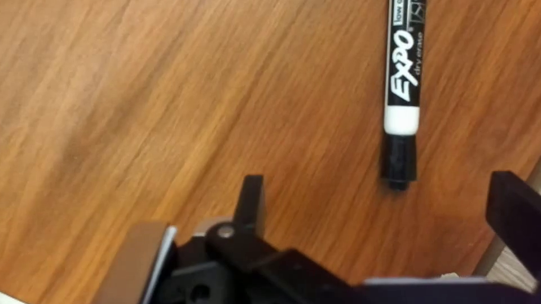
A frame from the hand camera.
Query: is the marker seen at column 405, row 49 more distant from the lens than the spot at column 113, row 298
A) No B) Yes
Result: B) Yes
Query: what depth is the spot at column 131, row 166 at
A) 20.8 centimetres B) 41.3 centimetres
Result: A) 20.8 centimetres
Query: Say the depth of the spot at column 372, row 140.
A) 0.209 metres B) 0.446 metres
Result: A) 0.209 metres
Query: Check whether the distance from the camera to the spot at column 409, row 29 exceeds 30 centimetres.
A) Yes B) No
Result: B) No
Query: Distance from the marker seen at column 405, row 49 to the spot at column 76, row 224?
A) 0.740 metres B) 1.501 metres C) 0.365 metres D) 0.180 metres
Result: D) 0.180 metres
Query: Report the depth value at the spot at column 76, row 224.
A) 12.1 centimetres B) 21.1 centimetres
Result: B) 21.1 centimetres
